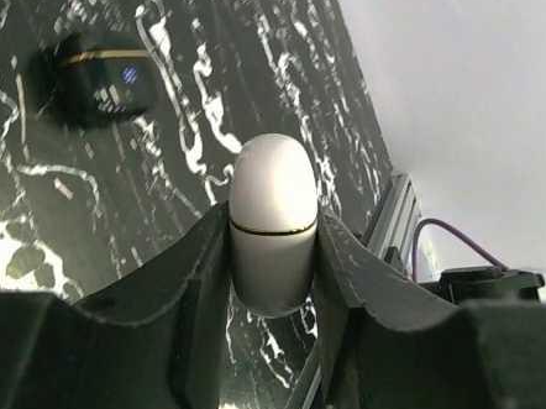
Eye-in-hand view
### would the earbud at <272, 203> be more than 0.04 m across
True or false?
False

